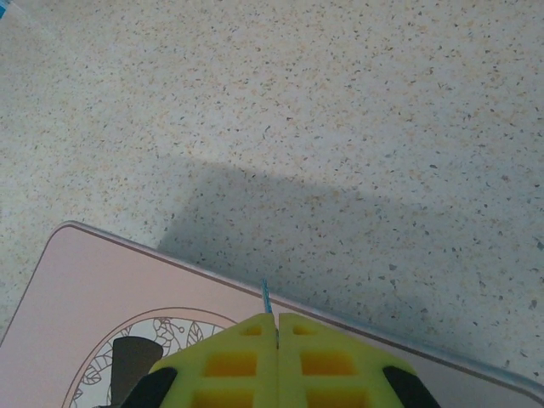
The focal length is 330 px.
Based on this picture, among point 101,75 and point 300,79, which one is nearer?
point 300,79

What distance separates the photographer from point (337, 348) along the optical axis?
0.07 meters

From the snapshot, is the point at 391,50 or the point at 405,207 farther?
the point at 391,50

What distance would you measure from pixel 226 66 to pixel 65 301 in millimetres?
228

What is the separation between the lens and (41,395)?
0.16 metres

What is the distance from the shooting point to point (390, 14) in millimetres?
256

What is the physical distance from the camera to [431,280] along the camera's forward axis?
19.3 centimetres

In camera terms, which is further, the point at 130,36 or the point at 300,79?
the point at 130,36

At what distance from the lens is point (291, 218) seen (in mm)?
234

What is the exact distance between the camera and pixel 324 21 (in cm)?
27.6

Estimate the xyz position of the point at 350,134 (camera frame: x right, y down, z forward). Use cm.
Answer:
(5.5, -5.2, 23.8)

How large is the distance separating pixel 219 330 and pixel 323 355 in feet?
0.25

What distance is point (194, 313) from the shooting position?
0.14 m

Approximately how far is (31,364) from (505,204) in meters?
0.27

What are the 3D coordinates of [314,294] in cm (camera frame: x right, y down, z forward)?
(2.7, 5.6, 21.3)

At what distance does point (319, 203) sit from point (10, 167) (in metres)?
0.35

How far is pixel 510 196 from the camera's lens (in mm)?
192

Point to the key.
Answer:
(265, 299)
